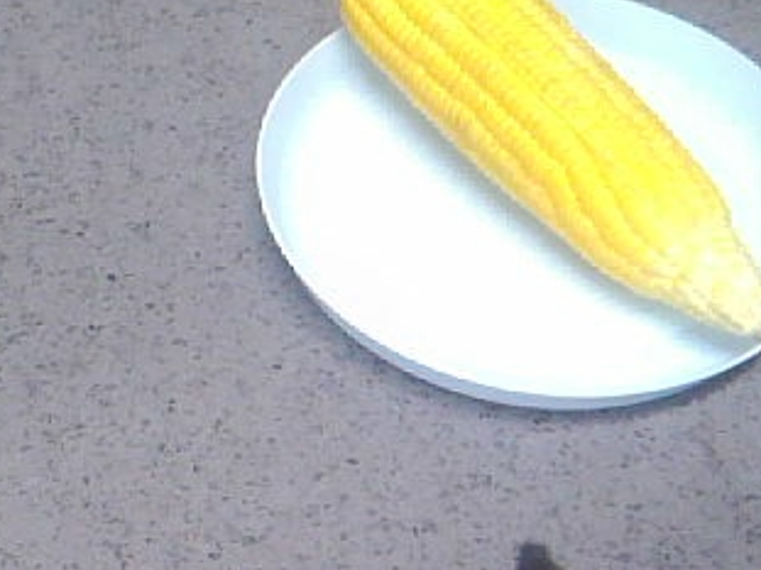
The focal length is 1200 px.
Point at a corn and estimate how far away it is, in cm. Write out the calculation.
Location: (446, 15)
Edges: (507, 189), (619, 77)
Apparent span = sqrt((619 - 507)^2 + (189 - 77)^2) = 158 px
Actual span ≈ 4.6 cm
Depth = focal length * actual span / apparent span = 1200 * 4.6 / 158 = 34.9 cm
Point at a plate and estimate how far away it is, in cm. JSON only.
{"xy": [429, 265], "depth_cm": 38.2}
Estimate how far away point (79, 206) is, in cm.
40.2
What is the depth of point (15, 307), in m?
0.378
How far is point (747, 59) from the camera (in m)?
0.414
